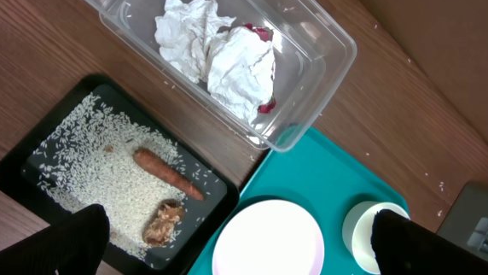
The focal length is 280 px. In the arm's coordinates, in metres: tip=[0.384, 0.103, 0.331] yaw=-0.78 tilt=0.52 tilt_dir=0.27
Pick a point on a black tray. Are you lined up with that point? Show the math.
Black tray: at (17, 172)
Where the gripper would land: (180, 142)
Gap right in the picture ≈ -0.212 m
Gap up in the picture ≈ -0.036 m
Picture right, in the arm's axes = (cos(yaw), sin(yaw)) = (cos(-0.78), sin(-0.78)) = (0.711, -0.703)
Picture up, in the arm's axes = (-sin(yaw), cos(yaw)) = (0.703, 0.711)
Move = gap right × picture right + gap up × picture up = -0.212 × (0.711, -0.703) + (-0.036) × (0.703, 0.711) = (-0.176, 0.123) m
Target = tip + move = (0.384, 0.103) + (-0.176, 0.123) = (0.208, 0.226) m
Length of the move = √((-0.176)² + 0.123²) = 0.215 m
Lined up (within 0.02 m)? 0.215 ≥ 0.02, so no
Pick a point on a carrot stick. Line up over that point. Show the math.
Carrot stick: at (148, 160)
Where the gripper would land: (180, 142)
Gap right in the picture ≈ -0.045 m
Gap up in the picture ≈ -0.023 m
Picture right, in the arm's axes = (cos(yaw), sin(yaw)) = (cos(-0.78), sin(-0.78)) = (0.711, -0.703)
Picture up, in the arm's axes = (-sin(yaw), cos(yaw)) = (0.703, 0.711)
Move = gap right × picture right + gap up × picture up = -0.045 × (0.711, -0.703) + (-0.023) × (0.703, 0.711) = (-0.048, 0.015) m
Target = tip + move = (0.384, 0.103) + (-0.048, 0.015) = (0.336, 0.118) m
Length of the move = √((-0.048)² + 0.015²) = 0.050 m
Lined up before the move (within 0.02 m)? 0.050 ≥ 0.02, so no
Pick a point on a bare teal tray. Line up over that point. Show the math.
Bare teal tray: at (313, 176)
Where the gripper would land: (180, 142)
Gap right in the picture ≈ 0.222 m
Gap up in the picture ≈ -0.060 m
Picture right, in the arm's axes = (cos(yaw), sin(yaw)) = (cos(-0.78), sin(-0.78)) = (0.711, -0.703)
Picture up, in the arm's axes = (-sin(yaw), cos(yaw)) = (0.703, 0.711)
Move = gap right × picture right + gap up × picture up = 0.222 × (0.711, -0.703) + (-0.060) × (0.703, 0.711) = (0.116, -0.199) m
Target = tip + move = (0.384, 0.103) + (0.116, -0.199) = (0.500, -0.096) m
Length of the move = √(0.116² + (-0.199)²) = 0.230 m
Lined up before the move (within 0.02 m)? 0.230 ≥ 0.02, so no
